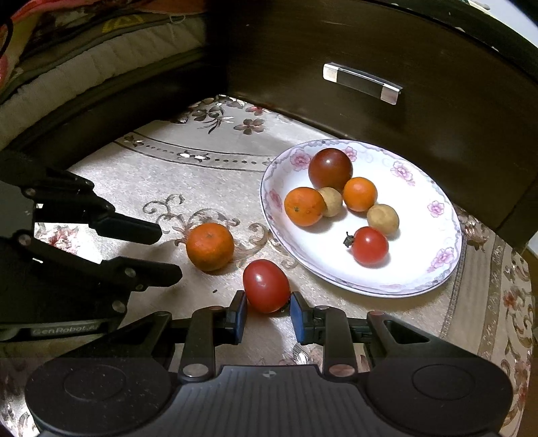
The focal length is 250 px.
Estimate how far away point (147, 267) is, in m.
0.13
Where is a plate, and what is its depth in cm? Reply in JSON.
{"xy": [434, 266], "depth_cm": 16.2}
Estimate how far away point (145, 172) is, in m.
0.24
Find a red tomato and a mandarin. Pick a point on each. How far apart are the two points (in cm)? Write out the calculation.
Red tomato: at (266, 286), depth ~ 13.4 cm
Mandarin: at (209, 246), depth ~ 16.4 cm
Difference in the image plane ~ 4.4 cm
Depth difference = 16.4 - 13.4 = 3.0 cm
Straight-line distance = sqrt(difference in the image plane**2 + depth difference**2) = sqrt(4.4**2 + 3.0**2) = 5.3 cm
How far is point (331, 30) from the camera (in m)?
0.20
